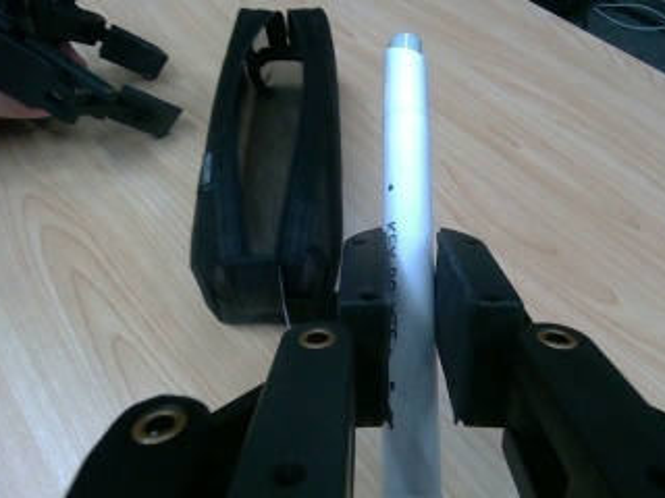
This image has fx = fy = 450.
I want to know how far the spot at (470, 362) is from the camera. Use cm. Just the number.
7.6
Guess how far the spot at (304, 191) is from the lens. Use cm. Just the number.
19.9
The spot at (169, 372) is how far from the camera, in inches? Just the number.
8.8
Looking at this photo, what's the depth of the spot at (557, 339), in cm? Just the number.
7.1
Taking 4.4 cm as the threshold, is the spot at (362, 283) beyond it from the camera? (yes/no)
Yes
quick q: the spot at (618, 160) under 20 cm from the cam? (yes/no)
No
